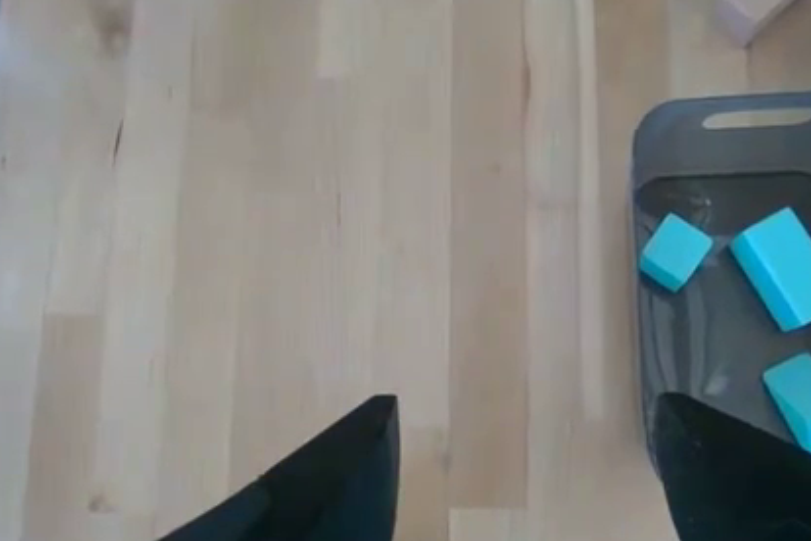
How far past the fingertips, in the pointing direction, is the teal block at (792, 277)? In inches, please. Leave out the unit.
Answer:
9.5
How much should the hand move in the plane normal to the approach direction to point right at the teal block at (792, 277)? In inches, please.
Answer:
6.7 to the right, 1.6 down
